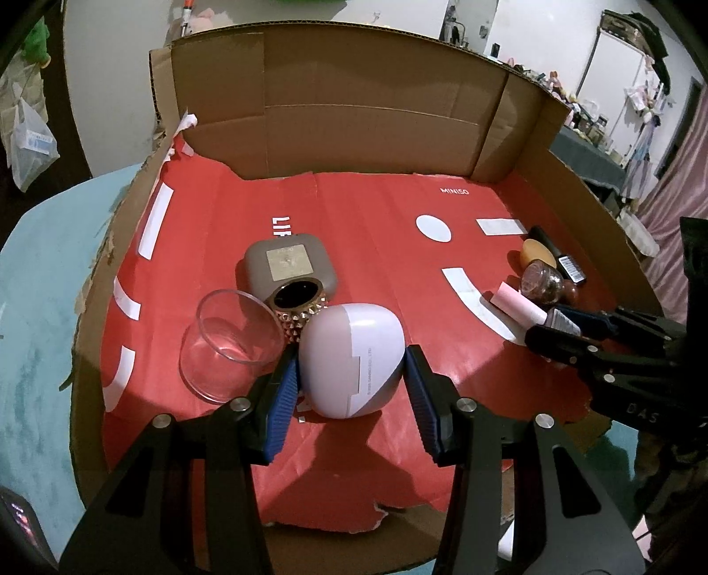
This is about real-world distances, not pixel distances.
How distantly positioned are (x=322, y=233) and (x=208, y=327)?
102mm

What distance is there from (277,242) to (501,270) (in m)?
0.172

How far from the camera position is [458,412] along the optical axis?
7.3 centimetres

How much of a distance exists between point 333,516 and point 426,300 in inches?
5.25

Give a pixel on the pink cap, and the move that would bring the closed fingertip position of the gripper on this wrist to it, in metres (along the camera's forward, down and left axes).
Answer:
(522,308), offset (0.028, -0.018, -0.115)

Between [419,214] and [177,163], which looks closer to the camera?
[177,163]

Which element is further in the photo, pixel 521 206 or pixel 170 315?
pixel 521 206

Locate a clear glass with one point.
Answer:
[226, 345]

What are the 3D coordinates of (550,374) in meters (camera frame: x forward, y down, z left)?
(0.147, 0.064, -0.140)

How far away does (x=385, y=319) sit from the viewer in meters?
0.108

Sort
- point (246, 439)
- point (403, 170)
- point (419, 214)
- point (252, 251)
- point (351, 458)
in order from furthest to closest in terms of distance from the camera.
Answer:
point (403, 170) → point (419, 214) → point (252, 251) → point (351, 458) → point (246, 439)

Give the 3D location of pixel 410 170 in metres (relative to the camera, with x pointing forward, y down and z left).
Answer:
(0.252, -0.112, -0.058)

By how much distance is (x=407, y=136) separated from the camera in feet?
0.721

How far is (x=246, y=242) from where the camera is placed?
0.173 m

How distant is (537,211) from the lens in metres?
0.243

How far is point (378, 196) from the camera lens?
22.5 centimetres

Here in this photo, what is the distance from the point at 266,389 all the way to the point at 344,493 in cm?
6.5

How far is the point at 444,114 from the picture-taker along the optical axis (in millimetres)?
205

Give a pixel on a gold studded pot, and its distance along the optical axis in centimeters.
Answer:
(301, 305), 12.7 centimeters

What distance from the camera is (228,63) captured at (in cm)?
13.1

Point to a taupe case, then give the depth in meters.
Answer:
[290,270], 0.144 meters
